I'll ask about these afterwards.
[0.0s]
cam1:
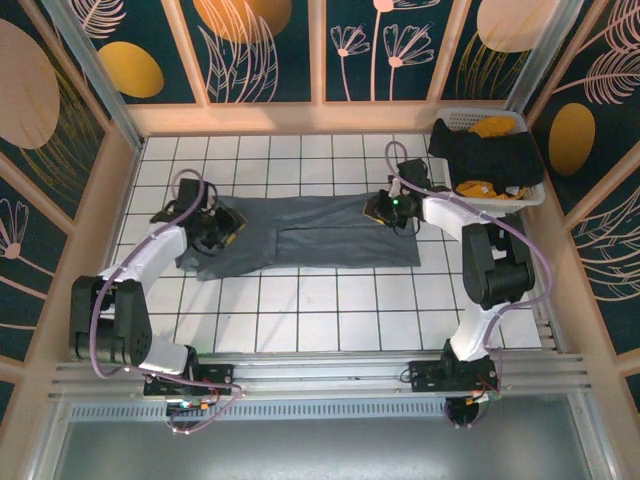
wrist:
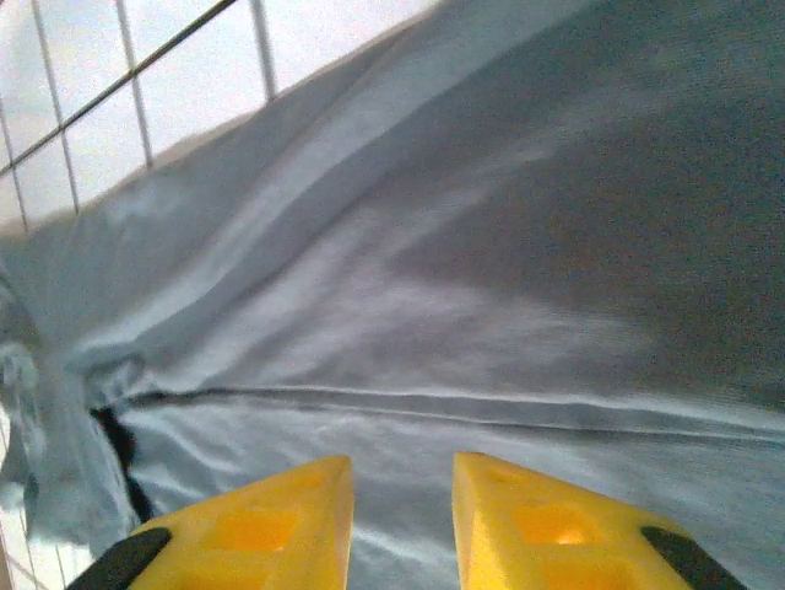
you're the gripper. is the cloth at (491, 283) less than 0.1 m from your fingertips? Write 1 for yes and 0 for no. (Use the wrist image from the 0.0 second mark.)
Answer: 1
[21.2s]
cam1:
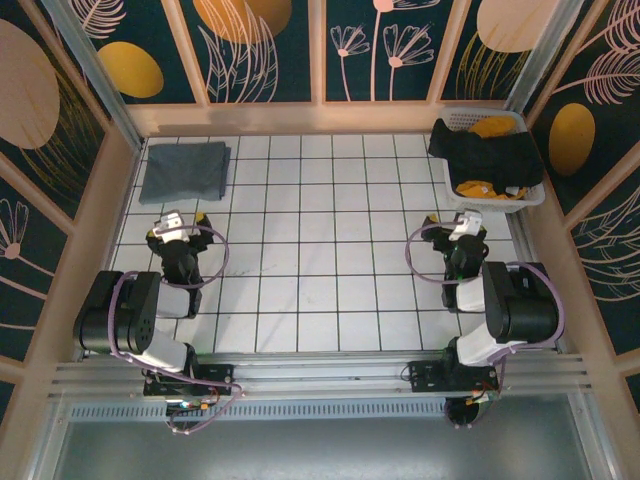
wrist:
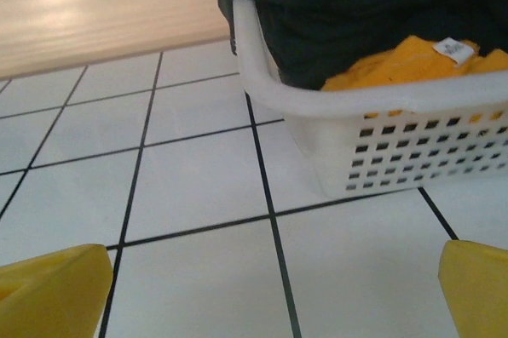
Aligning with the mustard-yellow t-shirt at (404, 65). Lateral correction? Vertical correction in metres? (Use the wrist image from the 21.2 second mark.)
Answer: right: 0.065 m; up: 0.030 m
